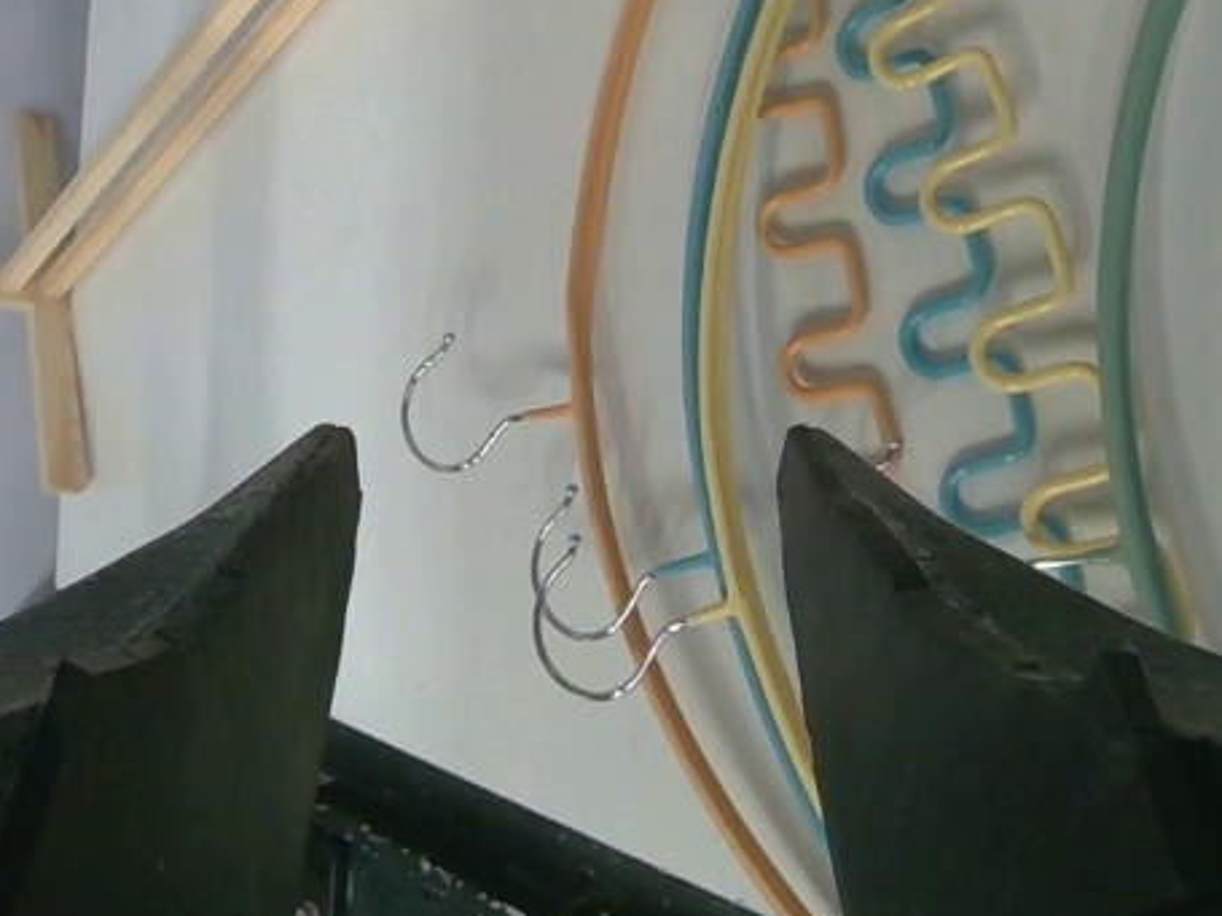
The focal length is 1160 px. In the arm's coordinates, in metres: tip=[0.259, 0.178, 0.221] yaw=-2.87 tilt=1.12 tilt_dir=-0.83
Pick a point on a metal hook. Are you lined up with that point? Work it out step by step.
Metal hook: at (543, 412)
Where the gripper would land if lowered straight down: (1123, 402)
Offset right in the picture ≈ -0.208 m
Offset up in the picture ≈ -0.009 m
Picture right, in the arm's axes = (cos(yaw), sin(yaw)) = (cos(-2.87), sin(-2.87)) = (-0.963, -0.268)
Picture up, in the arm's axes = (-sin(yaw), cos(yaw)) = (0.268, -0.963)
Move = offset right × picture right + offset up × picture up = -0.208 × (-0.963, -0.268) + (-0.009) × (0.268, -0.963) = (0.198, 0.064) m
New position = tip + move = (0.259, 0.178) + (0.198, 0.064) = (0.457, 0.242) m
Length of the move = √(0.198² + 0.064²) = 0.208 m
Lined up (within 0.02 m)? 0.208 ≥ 0.02, so no
